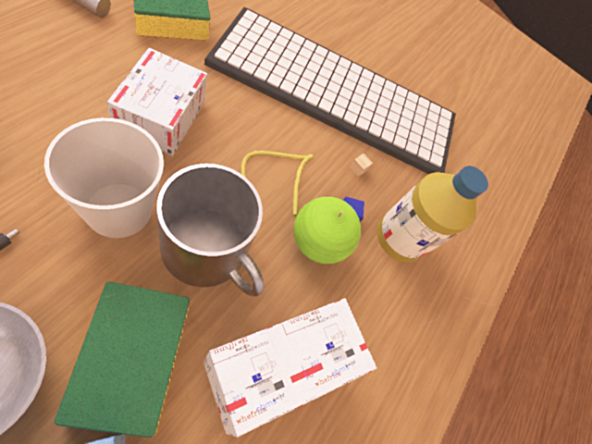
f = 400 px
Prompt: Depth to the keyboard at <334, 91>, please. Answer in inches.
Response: 21.7 inches.

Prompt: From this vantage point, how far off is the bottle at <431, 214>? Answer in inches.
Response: 15.6 inches.

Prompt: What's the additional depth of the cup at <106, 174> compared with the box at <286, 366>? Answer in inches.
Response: 3.3 inches.

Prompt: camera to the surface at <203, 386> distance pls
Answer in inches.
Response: 14.3 inches.

